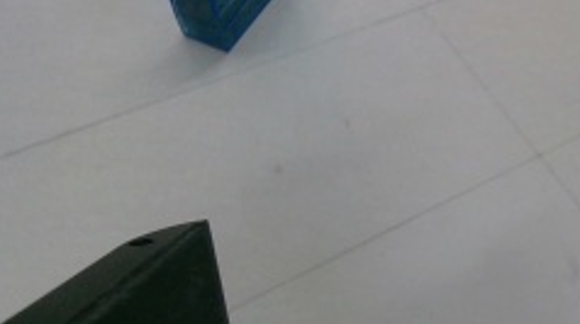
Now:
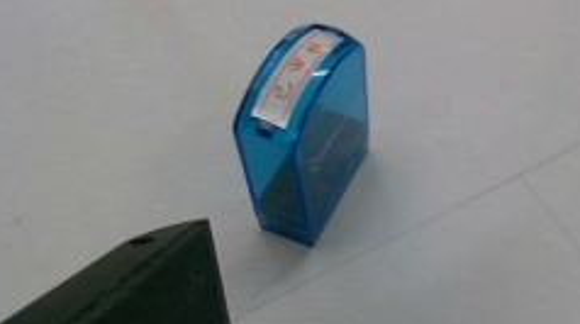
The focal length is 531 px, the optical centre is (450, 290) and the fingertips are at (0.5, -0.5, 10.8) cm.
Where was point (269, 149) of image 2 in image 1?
out of view
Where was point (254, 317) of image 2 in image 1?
[172, 103]
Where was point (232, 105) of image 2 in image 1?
out of view
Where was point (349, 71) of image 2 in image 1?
out of view
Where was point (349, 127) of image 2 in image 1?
out of view
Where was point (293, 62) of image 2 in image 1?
out of view
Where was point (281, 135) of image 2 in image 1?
out of view
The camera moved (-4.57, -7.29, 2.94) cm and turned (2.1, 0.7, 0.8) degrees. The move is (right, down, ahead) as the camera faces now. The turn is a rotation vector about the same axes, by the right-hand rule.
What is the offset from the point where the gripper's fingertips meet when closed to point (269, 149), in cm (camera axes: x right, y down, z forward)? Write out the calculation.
Same point in image 1: out of view, so can't triangulate
Depth ≈ 14.7 cm
Right of the camera = (x − centre x) × depth / focal length = (269 − 450) × 14.7 / 531 = -5.0 cm
Down from the camera = (y − centre y) × depth / focal length = (149 − 290) × 14.7 / 531 = -3.9 cm
Offset = (right, down, depth) − fingertips = (-5.0, -3.9, 14.7) − (0.5, -0.5, 10.8) = (-5.5, -3.4, 3.9) cm
Between the fingers? no
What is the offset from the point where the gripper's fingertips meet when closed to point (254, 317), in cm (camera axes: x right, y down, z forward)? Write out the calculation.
Same point in image 1: (172, 103)
Lens distortion: small
Without the rotation = (172, 103) rotated by (-2.1, -0.7, -0.8) degrees = (165, 127)
Parallax in y = 127 − 317 = -190 px
Pixels from centre = 127 − 290 = -163 px
Depth = (focal length × move down − pixels from centre × move ahead) / parallax = (531 × (-7.29) − (-163) × 2.94) / (-190) = (-3870.99 − (-479.22)) / (-190) = -3391.77 / (-190) = 17.9 cm
Right of the camera = (x − centre x) × depth / focal length = (254 − 450) × 17.9 / 531 = -6.6 cm
Down from the camera = (y − centre y) × depth / focal length = (317 − 290) × 17.9 / 531 = 0.9 cm
Offset = (right, down, depth) − fingertips = (-6.6, 0.9, 17.9) − (0.5, -0.5, 10.8) = (-7.1, 1.4, 7.1) cm
Between the fingers? no
